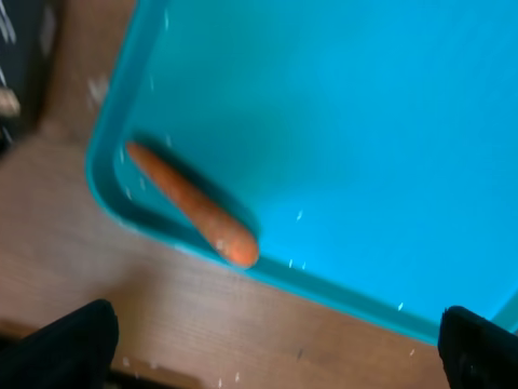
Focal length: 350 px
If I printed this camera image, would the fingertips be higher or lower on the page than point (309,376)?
Higher.
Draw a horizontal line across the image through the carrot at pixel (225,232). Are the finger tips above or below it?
Below.
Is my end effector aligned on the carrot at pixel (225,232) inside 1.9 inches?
No.
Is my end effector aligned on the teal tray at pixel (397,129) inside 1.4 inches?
No.
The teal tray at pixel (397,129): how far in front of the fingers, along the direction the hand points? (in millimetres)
192 millimetres.
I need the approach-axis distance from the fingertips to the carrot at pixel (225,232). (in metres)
0.15 metres.
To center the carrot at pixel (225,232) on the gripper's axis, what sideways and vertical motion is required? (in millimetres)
40 millimetres left and 66 millimetres down.
